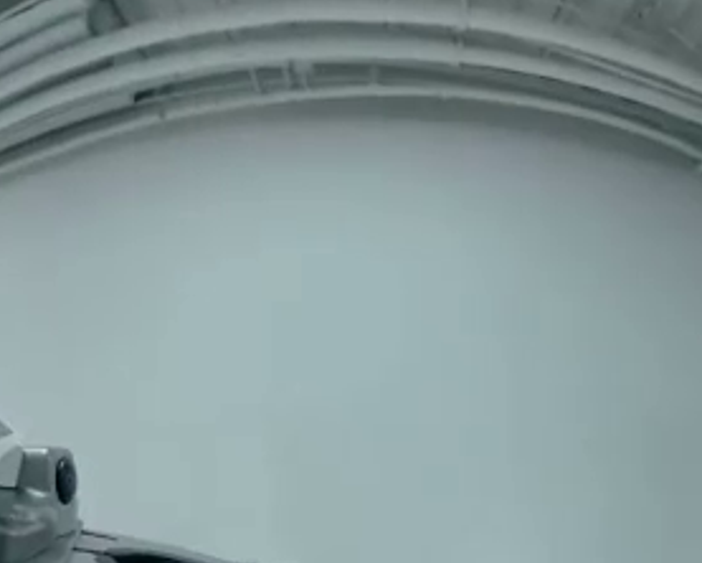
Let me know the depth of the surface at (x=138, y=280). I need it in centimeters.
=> About 167 cm from the camera.
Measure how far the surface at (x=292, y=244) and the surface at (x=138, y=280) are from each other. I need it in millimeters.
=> About 671 mm.
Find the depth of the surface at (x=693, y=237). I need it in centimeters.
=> Its depth is about 153 cm.
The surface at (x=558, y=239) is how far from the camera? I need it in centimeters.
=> Around 155 cm.
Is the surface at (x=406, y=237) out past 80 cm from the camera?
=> Yes.
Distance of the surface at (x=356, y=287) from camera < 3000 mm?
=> Yes.
